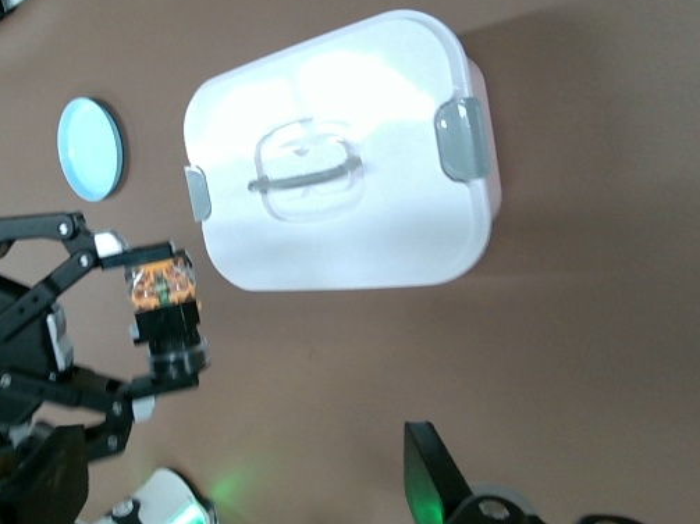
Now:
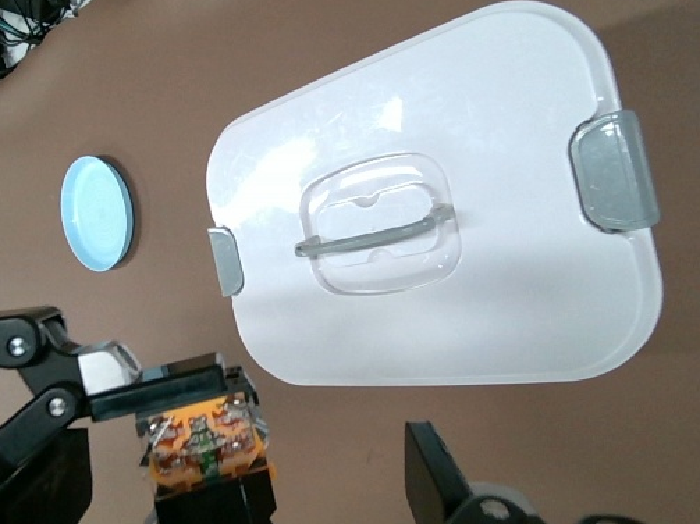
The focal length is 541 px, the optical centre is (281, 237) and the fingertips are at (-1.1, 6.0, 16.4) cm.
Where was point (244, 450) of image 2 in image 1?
[182, 290]
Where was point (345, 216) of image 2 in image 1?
[287, 162]
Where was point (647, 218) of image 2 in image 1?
[479, 173]
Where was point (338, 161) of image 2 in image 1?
[283, 120]
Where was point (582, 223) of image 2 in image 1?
[441, 174]
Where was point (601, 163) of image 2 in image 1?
[453, 133]
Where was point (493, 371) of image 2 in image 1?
[380, 279]
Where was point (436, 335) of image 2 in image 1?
[345, 253]
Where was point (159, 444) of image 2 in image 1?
[137, 284]
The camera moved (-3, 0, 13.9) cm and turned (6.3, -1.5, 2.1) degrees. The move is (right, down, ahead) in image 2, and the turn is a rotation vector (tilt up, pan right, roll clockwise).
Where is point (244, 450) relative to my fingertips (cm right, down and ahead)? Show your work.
Same point in image 1: (182, 290)
Lens distortion: small
Corrected for the turn = (182, 290) rotated by (-6.3, 1.5, -2.1) degrees = (198, 354)
Parallax in y = 354 - 450 = -96 px
Pixels from centre = 354 - 237 = 117 px
Depth = (focal length * move down - pixels from centre * move ahead) / parallax = (541 * 0 - 117 * 13.9) / (-96) = (0 - 1626.3) / (-96) = -1626.3 / (-96) = 16.9 cm
Right of the camera = (x - centre x) * depth / focal length = (244 - 281) * 16.9 / 541 = -1.2 cm
Down from the camera = (y - centre y) * depth / focal length = (450 - 237) * 16.9 / 541 = 6.7 cm
From the fingertips = (right, down, depth) - fingertips = (-1.2, 6.7, 16.9) - (-1.1, 6.0, 16.4) = (-0.1, 0.7, 0.5) cm
Between the fingers? maybe
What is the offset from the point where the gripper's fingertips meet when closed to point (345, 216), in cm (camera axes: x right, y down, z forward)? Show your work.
Same point in image 1: (287, 162)
Lens distortion: small
Corrected for the turn = (287, 162) rotated by (-6.3, 1.5, -2.1) degrees = (299, 221)
Parallax in x = 299 - 345 = -46 px
Pixels from centre = 299 - 281 = 18 px
Depth = (focal length * move right - pixels from centre * move ahead) / parallax = (541 * (-3) - 18 * 13.9) / (-46) = (-1623 - 250.2) / (-46) = -1873.2 / (-46) = 40.7 cm
Right of the camera = (x - centre x) * depth / focal length = (345 - 281) * 40.7 / 541 = 4.8 cm
Down from the camera = (y - centre y) * depth / focal length = (216 - 237) * 40.7 / 541 = -1.6 cm
From the fingertips = (right, down, depth) - fingertips = (4.8, -1.6, 40.7) - (-1.1, 6.0, 16.4) = (5.9, -7.6, 24.3) cm
Between the fingers? no
